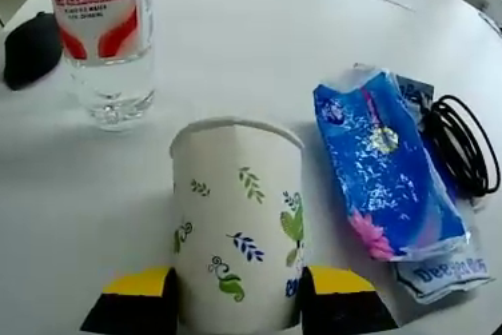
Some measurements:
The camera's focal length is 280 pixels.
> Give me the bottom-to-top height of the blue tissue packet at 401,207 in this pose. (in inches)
1.9 in
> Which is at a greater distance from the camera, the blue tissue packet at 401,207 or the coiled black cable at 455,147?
the coiled black cable
